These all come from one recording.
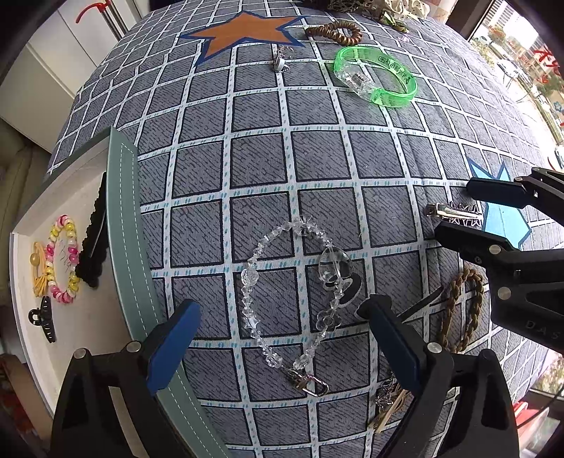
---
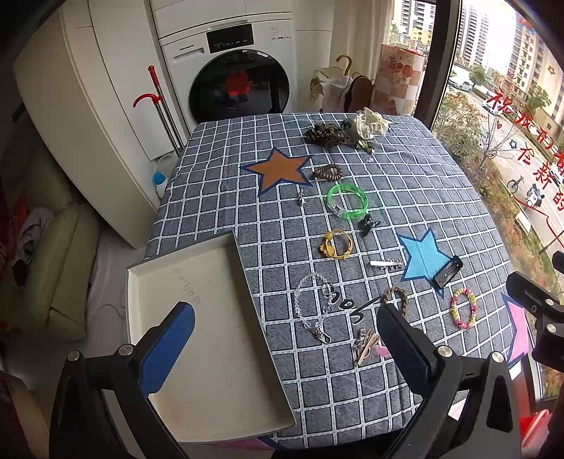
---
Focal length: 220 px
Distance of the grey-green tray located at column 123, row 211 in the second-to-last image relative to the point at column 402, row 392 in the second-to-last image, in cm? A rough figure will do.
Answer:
I'd say 21cm.
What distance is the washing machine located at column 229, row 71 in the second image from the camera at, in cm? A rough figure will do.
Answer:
I'd say 73cm.
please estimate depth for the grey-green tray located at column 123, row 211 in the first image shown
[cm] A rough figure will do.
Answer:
Its depth is about 10cm.
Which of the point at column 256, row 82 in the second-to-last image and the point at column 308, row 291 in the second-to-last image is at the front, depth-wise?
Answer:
The point at column 308, row 291 in the second-to-last image is closer.
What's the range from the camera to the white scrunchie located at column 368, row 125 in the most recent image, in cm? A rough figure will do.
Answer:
44cm, roughly.
